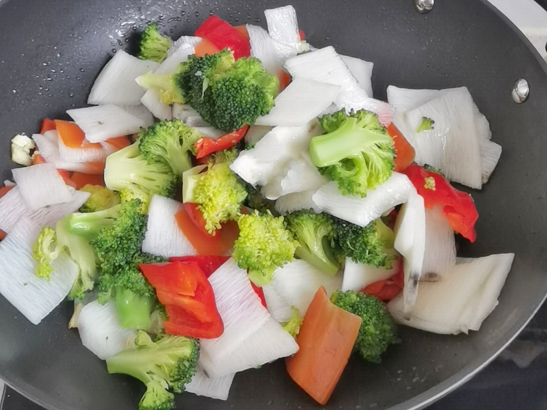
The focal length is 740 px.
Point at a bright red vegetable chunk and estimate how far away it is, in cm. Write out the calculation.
Position in the image: (445, 199)
Endpoints: (409, 165), (476, 232)
Apparent size = sqrt((476 - 409)^2 + (232 - 165)^2) = 95 px
True size ≈ 4.1 cm
Depth = focal length * true size / apparent size = 740 * 4.1 / 95 = 31.9 cm
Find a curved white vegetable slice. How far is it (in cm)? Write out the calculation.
Position in the image: (410, 247)
Endpoints: (409, 317), (412, 191)
Apparent size = sqrt((412 - 409)^2 + (317 - 191)^2) = 126 px
True size ≈ 5.3 cm
Depth = focal length * true size / apparent size = 740 * 5.3 / 126 = 31.1 cm
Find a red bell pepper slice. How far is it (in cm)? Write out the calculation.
Position in the image: (184, 305)
Endpoints: (158, 263), (213, 337)
Apparent size = sqrt((213 - 158)^2 + (337 - 263)^2) = 92 px
True size ≈ 3.8 cm
Depth = focal length * true size / apparent size = 740 * 3.8 / 92 = 30.6 cm
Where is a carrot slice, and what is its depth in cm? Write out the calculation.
Position in the image: (323, 346)
Endpoints: (312, 397), (324, 288)
Apparent size = sqrt((324 - 312)^2 + (397 - 288)^2) = 110 px
True size ≈ 4.5 cm
Depth = focal length * true size / apparent size = 740 * 4.5 / 110 = 30.3 cm
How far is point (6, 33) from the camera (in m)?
0.351
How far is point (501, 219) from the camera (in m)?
0.330
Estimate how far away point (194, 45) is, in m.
0.361
